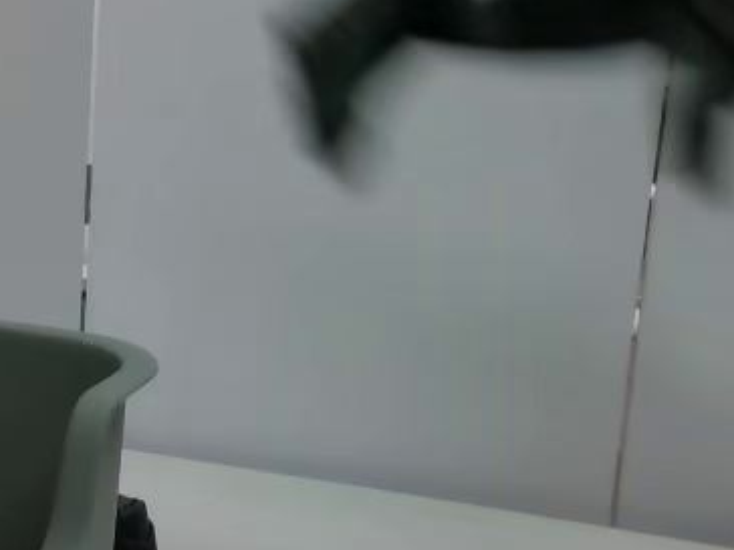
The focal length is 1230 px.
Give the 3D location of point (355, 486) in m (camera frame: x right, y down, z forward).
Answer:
(-0.007, 0.143, 0.826)

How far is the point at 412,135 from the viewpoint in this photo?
0.819m

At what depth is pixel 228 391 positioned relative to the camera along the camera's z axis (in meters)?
0.862

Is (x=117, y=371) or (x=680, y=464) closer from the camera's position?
(x=117, y=371)

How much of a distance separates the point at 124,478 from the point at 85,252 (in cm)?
16.8

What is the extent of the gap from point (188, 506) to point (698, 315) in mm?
347

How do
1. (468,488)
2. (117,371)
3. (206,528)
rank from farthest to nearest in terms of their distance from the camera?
(468,488) > (206,528) > (117,371)

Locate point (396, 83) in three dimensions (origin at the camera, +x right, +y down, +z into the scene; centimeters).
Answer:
(1.9, -12.7, 81.5)

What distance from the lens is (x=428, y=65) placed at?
81.1 centimetres

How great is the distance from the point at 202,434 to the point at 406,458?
146 millimetres

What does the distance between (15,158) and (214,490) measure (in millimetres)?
278

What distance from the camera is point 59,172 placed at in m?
0.858

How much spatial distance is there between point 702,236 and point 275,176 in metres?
0.280

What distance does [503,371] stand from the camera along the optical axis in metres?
0.831

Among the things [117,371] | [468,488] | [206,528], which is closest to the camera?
[117,371]

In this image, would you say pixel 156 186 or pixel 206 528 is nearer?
pixel 206 528

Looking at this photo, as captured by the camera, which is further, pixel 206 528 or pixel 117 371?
pixel 206 528

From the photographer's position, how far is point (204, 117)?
838 mm

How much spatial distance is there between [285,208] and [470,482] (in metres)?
0.226

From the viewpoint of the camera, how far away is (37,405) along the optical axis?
0.358m

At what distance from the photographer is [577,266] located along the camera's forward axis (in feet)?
2.672

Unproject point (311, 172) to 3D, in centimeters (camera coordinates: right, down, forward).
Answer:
(-3.8, -7.0, 83.2)

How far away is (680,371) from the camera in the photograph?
0.813 metres
